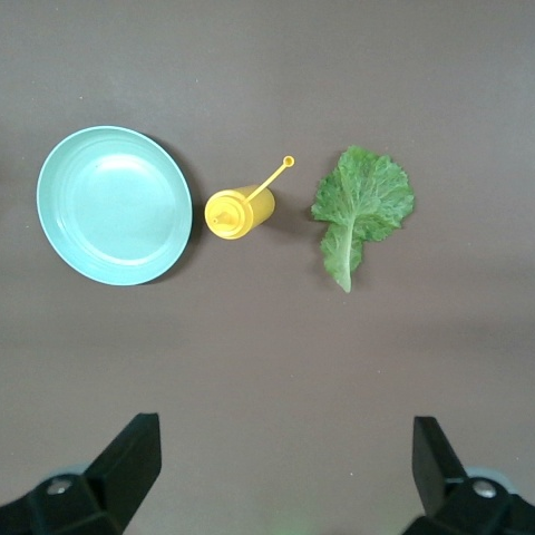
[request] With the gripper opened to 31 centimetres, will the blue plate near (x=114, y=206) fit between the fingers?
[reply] Yes.
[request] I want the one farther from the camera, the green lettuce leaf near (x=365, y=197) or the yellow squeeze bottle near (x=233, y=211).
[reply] It would be the green lettuce leaf.
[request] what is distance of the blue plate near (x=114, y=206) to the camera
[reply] Estimated at 55.5 centimetres.
